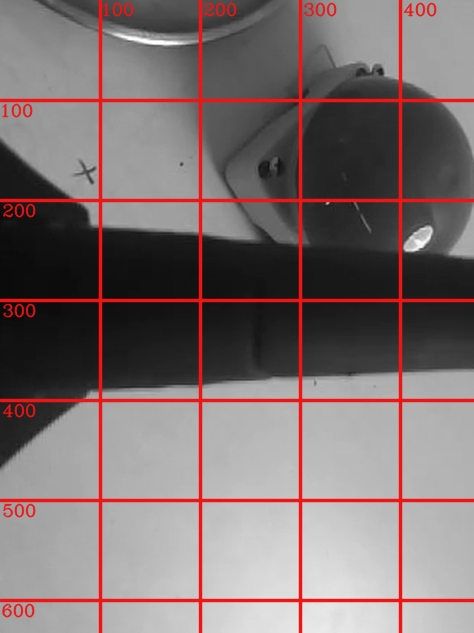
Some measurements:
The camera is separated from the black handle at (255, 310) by 3.4 in.
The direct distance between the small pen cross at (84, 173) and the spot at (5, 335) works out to 7.9 in.
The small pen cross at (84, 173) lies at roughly 10.6 in from the camera.
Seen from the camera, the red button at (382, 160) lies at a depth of 10.7 in.
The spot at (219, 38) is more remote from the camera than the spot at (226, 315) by 7.6 in.
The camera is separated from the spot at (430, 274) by 3.9 in.
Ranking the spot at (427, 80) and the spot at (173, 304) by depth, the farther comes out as the spot at (427, 80).
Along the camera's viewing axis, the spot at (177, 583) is 12.6 in out.
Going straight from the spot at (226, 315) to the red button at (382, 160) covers 8.1 in.
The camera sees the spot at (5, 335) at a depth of 3.1 in.
